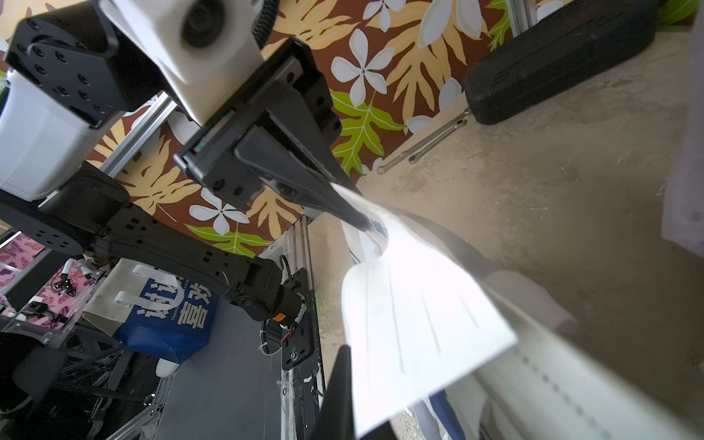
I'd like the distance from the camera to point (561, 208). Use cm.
Estimated at 32.1 centimeters.
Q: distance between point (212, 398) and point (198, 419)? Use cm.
Approximately 4.5 centimeters.
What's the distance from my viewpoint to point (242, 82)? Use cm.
The camera is 14.9 centimeters from point (242, 82).
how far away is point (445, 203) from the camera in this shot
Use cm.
44.6 centimeters from the camera.
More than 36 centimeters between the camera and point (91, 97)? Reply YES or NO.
NO.
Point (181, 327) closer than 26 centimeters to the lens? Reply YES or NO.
NO.
